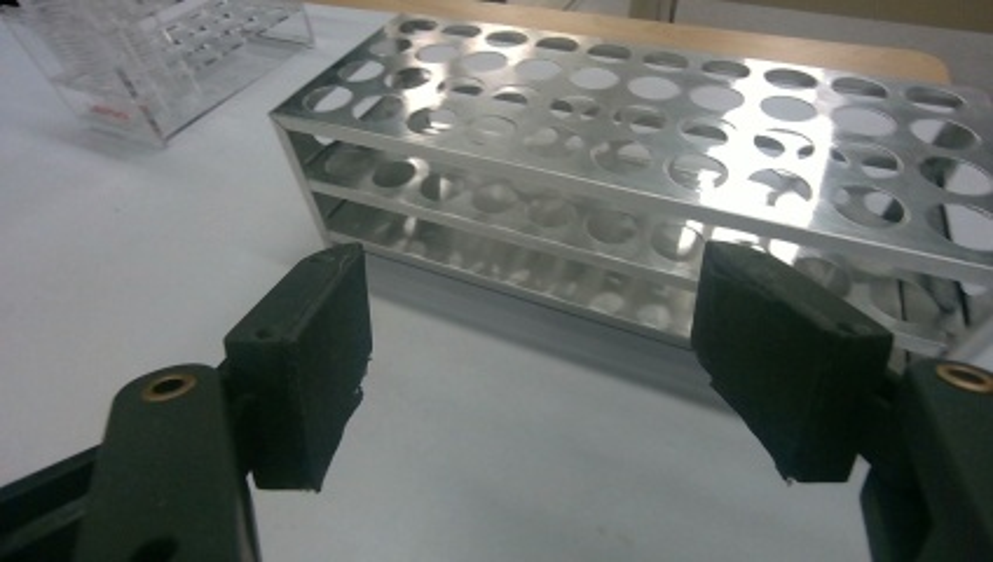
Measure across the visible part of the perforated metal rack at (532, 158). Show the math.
Physical span: about 11.6 cm
Edges: (616, 321), (652, 47)
Span in pixels = sqrt((652 - 616)^2 + (321 - 47)^2) = 276 px
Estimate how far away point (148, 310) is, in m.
0.230
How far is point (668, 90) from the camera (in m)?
0.191
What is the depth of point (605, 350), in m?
0.204
